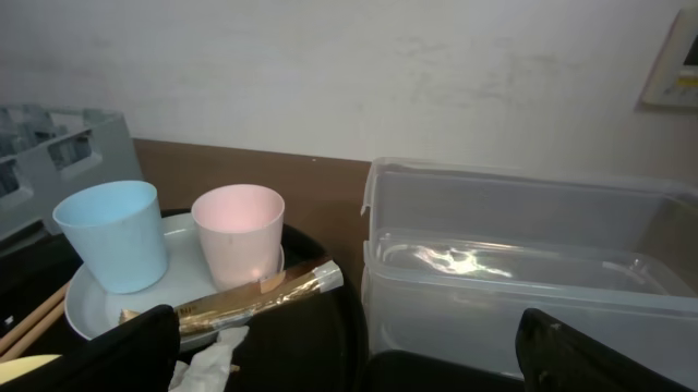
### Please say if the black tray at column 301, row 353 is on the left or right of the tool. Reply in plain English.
With the gripper as reference, the black tray at column 301, row 353 sits to the left.

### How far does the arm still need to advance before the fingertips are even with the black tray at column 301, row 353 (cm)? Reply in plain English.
Measured along the approach axis, the fingertips are short of the black tray at column 301, row 353 by 12.8 cm.

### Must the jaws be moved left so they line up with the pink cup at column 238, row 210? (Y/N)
Y

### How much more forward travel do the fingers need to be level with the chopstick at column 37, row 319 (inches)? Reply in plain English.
The along-axis distance from the fingertips to the chopstick at column 37, row 319 works out to 5.9 in.

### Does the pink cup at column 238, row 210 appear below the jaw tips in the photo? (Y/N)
N.

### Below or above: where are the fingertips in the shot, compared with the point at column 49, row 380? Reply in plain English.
In the shot, the fingertips are above the point at column 49, row 380.

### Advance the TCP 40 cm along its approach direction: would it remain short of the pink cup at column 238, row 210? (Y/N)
N

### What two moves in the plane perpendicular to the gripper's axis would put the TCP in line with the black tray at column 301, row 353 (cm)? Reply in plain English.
The sideways and vertical offset from the gripper's axis to the black tray at column 301, row 353 is 3.6 cm left and 15.7 cm down.

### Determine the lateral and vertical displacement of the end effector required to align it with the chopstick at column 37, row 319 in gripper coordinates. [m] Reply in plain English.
Aligning the claw with the chopstick at column 37, row 319 in the tool frame takes 0.259 m left and 0.145 m down.

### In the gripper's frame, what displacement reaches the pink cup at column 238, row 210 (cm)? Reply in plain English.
Measured from the fingertips in the gripper's own frame, the pink cup at column 238, row 210 lies 10.3 cm left, 8.0 cm down and 22.5 cm forward.

